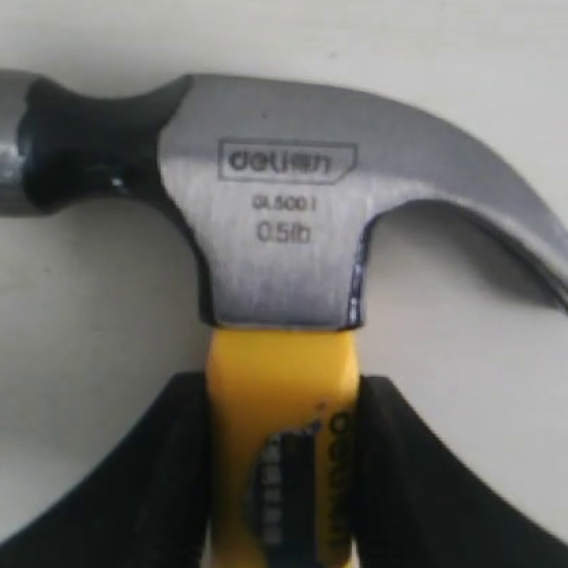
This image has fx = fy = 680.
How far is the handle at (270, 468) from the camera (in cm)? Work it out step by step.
True size ≈ 1.9 cm
Endpoints: (214, 468), (351, 468)
Apparent size = 351 − 214 = 137 px
Distance from the camera = focal length × true size ÷ apparent size = 680 × 1.9 ÷ 137 = 9.4 cm
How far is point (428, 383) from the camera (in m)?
0.13
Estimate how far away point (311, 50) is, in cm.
12.0
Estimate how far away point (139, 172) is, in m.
0.09
